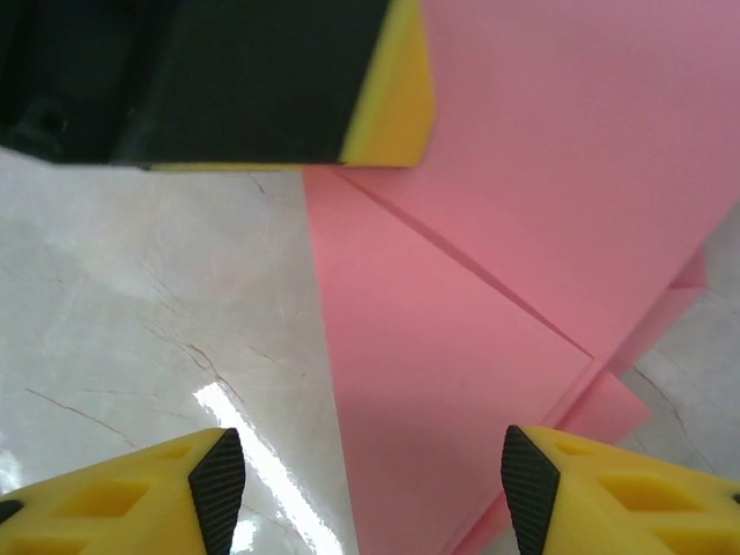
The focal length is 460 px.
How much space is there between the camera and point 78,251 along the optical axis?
202 mm

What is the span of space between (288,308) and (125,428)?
3.02 inches

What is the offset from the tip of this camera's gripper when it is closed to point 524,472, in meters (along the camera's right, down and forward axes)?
(0.028, 0.000, -0.011)

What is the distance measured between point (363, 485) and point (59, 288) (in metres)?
0.16

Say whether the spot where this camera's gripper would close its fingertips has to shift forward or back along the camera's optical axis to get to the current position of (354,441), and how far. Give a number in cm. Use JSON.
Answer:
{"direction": "forward", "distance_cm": 3.0}

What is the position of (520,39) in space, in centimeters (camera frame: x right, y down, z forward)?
(4.2, -6.5, 12.2)

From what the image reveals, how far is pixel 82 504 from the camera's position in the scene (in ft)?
0.22

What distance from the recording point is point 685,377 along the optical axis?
5.00 inches

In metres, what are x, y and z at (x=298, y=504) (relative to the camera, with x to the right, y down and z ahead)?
(-0.021, 0.072, 0.144)

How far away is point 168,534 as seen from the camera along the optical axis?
0.205ft

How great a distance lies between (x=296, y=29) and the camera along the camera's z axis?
0.239 ft

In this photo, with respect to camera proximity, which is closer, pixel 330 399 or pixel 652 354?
pixel 652 354

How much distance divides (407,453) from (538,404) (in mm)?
37

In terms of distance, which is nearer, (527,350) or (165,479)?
(165,479)

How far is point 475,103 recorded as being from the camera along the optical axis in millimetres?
121

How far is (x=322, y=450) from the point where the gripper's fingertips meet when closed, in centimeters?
6.1

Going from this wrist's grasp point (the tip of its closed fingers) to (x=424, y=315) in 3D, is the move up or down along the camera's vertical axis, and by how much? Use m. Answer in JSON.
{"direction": "up", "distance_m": 0.026}

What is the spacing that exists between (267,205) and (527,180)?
0.336ft

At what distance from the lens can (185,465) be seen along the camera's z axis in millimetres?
73

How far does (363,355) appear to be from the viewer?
11.9cm

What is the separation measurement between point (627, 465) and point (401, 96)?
77 mm

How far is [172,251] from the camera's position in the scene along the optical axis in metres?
0.19

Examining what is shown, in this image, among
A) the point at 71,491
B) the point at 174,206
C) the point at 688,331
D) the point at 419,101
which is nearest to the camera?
the point at 71,491

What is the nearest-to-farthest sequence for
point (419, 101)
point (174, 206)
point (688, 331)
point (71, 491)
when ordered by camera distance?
1. point (71, 491)
2. point (419, 101)
3. point (688, 331)
4. point (174, 206)

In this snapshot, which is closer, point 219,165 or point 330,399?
point 219,165

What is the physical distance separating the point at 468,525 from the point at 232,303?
0.359 ft

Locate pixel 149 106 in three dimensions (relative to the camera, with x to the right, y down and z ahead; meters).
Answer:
(-0.031, -0.025, 0.066)
